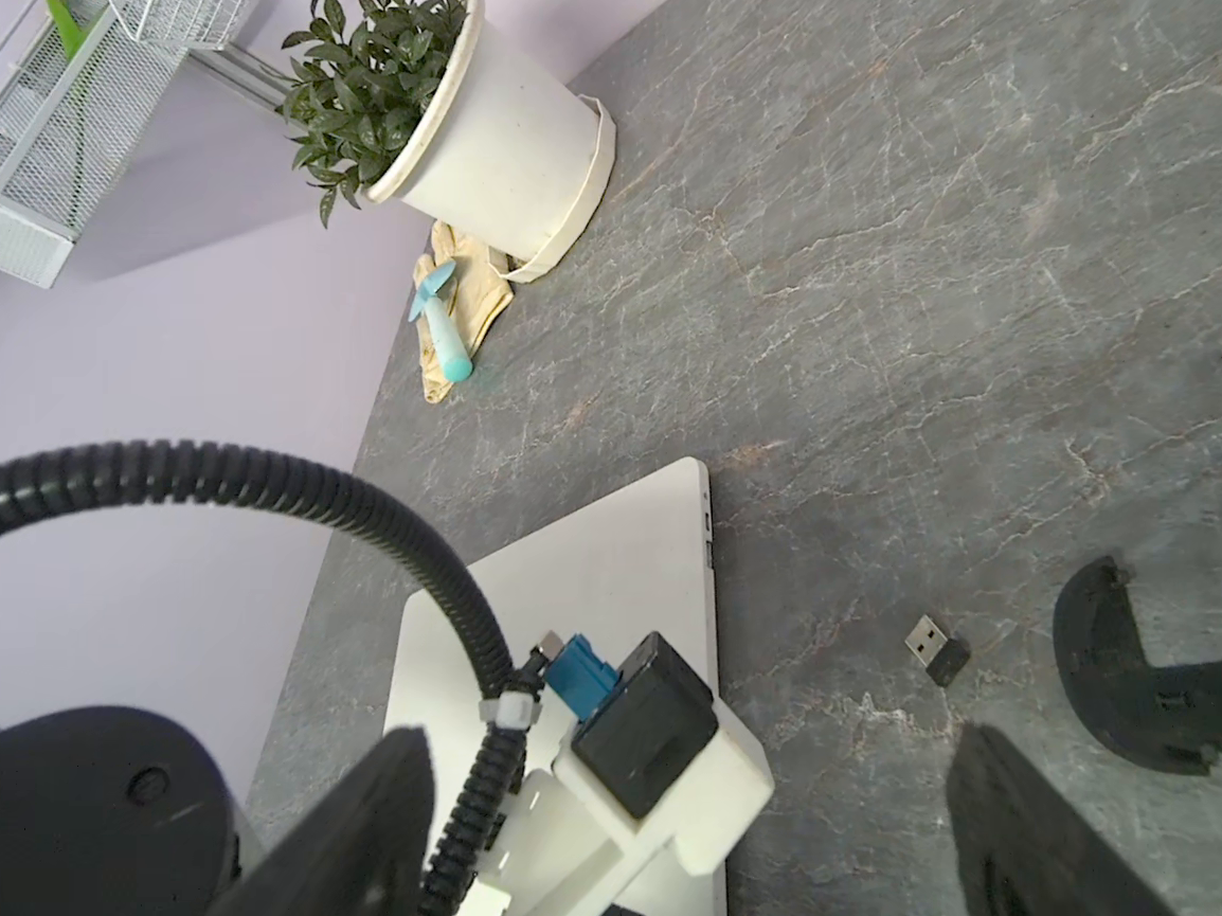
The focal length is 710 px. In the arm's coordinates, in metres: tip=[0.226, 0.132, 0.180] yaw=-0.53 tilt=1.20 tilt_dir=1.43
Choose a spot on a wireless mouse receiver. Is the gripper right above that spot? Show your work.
Wireless mouse receiver: pixel (938, 647)
Spot straight below the gripper: (1124, 823)
Gap right in the image ≈ -0.042 m
Gap up in the image ≈ 0.050 m
Image right, in the arm's axes = (cos(yaw), sin(yaw)) = (cos(-0.53), sin(-0.53)) = (0.863, -0.506)
Image up, in the arm's axes = (-sin(yaw), cos(yaw)) = (0.506, 0.863)
Move = gap right × image right + gap up × image up = -0.042 × (0.863, -0.506) + 0.050 × (0.506, 0.863) = (-0.011, 0.064) m
New position = tip + move = (0.226, 0.132) + (-0.011, 0.064) = (0.215, 0.196) m
Distance to move = √((-0.011)² + 0.064²) = 0.065 m
Lined up (within 0.02 m)? 0.065 ≥ 0.02, so no
